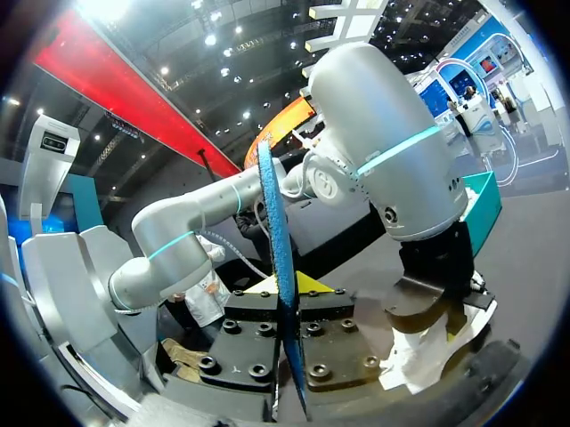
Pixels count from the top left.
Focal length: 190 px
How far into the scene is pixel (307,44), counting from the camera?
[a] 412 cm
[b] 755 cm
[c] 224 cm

a

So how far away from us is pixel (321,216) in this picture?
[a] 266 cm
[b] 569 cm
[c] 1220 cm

a

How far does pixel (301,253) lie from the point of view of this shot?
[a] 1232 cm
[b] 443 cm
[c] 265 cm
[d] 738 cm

c

